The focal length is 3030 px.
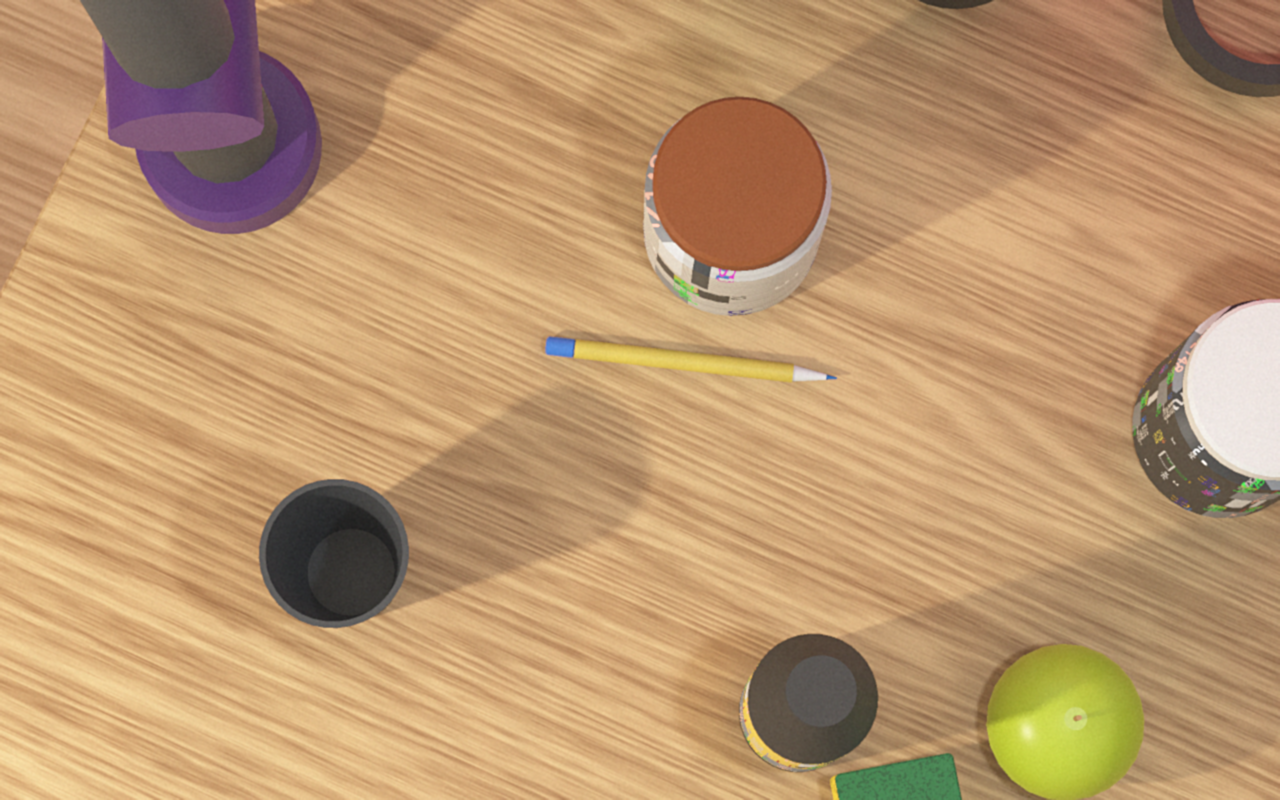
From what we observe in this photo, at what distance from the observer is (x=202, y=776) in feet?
4.746

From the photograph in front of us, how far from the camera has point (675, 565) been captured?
4.801 ft

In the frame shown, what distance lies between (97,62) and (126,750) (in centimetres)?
105.8

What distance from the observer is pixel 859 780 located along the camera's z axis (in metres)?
1.410

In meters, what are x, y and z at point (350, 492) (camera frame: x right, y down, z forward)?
(-0.133, 0.042, 1.387)

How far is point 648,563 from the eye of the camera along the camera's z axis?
146.3 cm

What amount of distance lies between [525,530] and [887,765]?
0.209 m

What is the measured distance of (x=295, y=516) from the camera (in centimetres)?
139.9

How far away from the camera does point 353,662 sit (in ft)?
4.774

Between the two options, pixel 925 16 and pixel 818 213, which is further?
pixel 925 16

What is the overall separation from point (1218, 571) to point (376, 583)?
40.6 centimetres

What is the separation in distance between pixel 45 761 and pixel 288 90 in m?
0.342

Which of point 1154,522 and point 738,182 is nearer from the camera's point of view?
point 738,182

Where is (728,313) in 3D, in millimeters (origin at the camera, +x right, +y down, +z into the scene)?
(43, -42, 1471)

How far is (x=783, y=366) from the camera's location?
1.470 m

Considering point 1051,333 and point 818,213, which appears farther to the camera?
point 1051,333

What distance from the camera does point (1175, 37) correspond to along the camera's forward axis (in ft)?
4.908
